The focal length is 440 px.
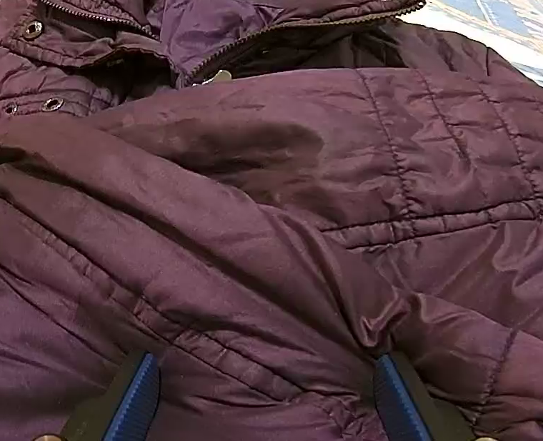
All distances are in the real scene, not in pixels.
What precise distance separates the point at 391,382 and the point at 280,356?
2.8cm

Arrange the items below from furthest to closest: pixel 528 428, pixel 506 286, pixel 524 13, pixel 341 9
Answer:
pixel 524 13 → pixel 341 9 → pixel 506 286 → pixel 528 428

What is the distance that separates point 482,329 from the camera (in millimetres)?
100

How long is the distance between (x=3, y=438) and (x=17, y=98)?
158 mm

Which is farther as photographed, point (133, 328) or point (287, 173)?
point (287, 173)

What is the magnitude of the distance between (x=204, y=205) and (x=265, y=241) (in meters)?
0.020

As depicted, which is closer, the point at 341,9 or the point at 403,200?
the point at 403,200

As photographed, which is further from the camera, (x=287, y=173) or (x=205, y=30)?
(x=205, y=30)

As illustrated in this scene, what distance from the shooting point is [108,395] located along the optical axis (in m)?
0.085

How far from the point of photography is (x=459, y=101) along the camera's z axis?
147 mm

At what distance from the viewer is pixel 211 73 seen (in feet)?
0.618

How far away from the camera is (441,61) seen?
0.211 metres

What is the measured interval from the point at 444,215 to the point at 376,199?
2.2 cm

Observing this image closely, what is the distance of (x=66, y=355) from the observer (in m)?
0.103

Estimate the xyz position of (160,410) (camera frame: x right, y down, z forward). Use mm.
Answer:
(-28, 48, 101)

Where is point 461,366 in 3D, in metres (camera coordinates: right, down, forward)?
(0.047, 0.035, 0.097)

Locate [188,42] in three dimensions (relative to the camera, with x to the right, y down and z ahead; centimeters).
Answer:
(-4.2, -9.1, 20.9)

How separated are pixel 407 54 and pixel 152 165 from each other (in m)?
0.152

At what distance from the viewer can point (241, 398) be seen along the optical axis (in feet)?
0.332

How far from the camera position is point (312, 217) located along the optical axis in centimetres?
12.3

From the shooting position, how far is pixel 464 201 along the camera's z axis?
0.128 m

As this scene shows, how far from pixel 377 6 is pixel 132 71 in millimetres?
116

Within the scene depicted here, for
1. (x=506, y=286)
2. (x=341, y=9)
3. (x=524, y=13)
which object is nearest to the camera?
(x=506, y=286)
